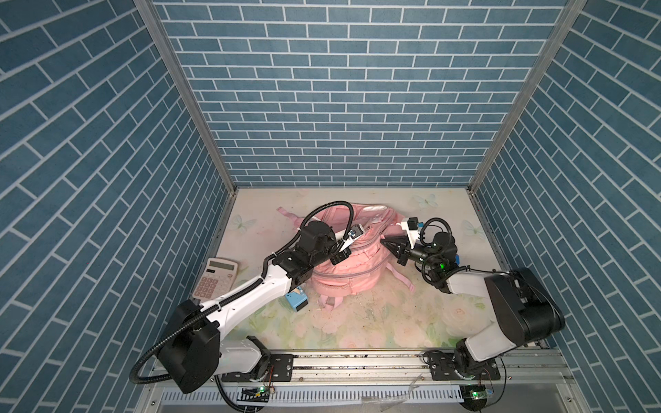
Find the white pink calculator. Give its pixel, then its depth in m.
(217, 277), 0.918 m
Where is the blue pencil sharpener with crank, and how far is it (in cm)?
(297, 298), 82.6 cm
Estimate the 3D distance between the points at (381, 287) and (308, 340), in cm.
30.6
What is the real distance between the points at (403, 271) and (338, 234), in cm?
37.3
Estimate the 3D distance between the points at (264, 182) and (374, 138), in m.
0.578
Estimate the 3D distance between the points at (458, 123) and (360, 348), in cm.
91.0
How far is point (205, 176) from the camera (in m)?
1.048
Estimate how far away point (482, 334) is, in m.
0.593
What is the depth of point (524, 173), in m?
0.933
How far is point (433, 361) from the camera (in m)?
0.760
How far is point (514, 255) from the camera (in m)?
0.995
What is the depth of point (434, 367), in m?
0.753
